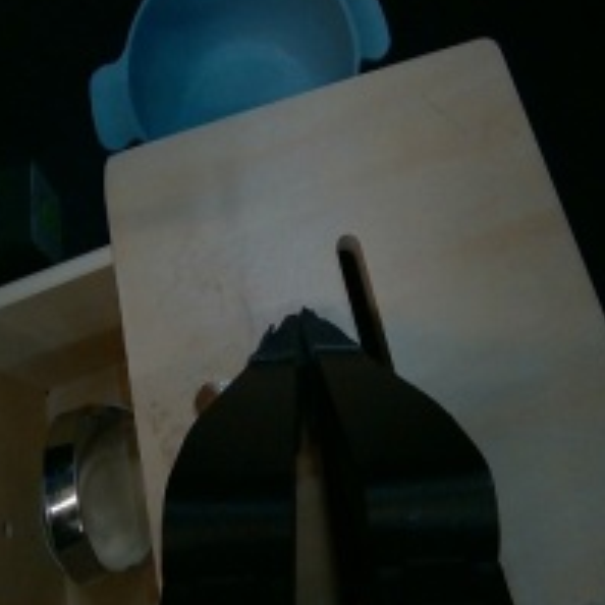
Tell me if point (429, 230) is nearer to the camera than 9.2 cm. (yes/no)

no

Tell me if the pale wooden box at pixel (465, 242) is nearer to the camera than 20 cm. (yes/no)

yes

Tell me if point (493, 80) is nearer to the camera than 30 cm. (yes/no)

yes

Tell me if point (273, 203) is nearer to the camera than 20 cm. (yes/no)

yes

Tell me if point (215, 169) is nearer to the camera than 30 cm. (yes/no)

yes

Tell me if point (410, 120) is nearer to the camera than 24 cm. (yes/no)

yes

